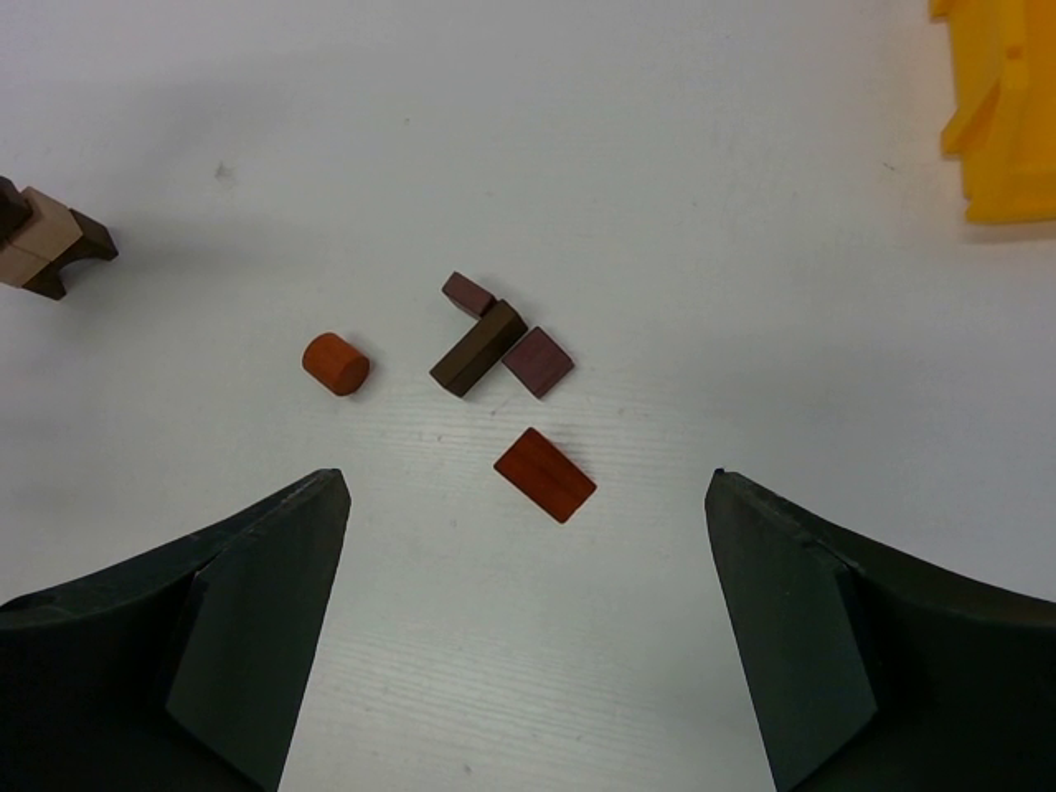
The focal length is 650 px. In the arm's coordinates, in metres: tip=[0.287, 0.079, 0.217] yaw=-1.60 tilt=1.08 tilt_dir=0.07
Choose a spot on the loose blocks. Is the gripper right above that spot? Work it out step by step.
Loose blocks: at (495, 355)
Where the gripper would land: (607, 515)
Offset right in the image ≈ -0.061 m
Offset up in the image ≈ 0.092 m
Image right, in the arm's axes = (cos(yaw), sin(yaw)) = (cos(-1.60), sin(-1.60)) = (-0.029, -1.000)
Image up, in the arm's axes = (-sin(yaw), cos(yaw)) = (1.000, -0.029)
Move = offset right × image right + offset up × image up = -0.061 × (-0.029, -1.000) + 0.092 × (1.000, -0.029) = (0.094, 0.058) m
Goal = tip + move = (0.287, 0.079) + (0.094, 0.058) = (0.381, 0.137) m
Length of the move = √(0.094² + 0.058²) = 0.110 m
Lined up (within 0.02 m)? 0.110 ≥ 0.02, so no
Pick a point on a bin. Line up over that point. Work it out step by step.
Bin: at (999, 114)
Where the gripper would land: (607, 515)
Offset right in the image ≈ 0.192 m
Offset up in the image ≈ 0.178 m
Image right, in the arm's axes = (cos(yaw), sin(yaw)) = (cos(-1.60), sin(-1.60)) = (-0.029, -1.000)
Image up, in the arm's axes = (-sin(yaw), cos(yaw)) = (1.000, -0.029)
Move = offset right × image right + offset up × image up = 0.192 × (-0.029, -1.000) + 0.178 × (1.000, -0.029) = (0.172, -0.197) m
Goal = tip + move = (0.287, 0.079) + (0.172, -0.197) = (0.459, -0.118) m
Length of the move = √(0.172² + (-0.197)²) = 0.262 m
Already lined up (within 0.02 m)? 0.262 ≥ 0.02, so no
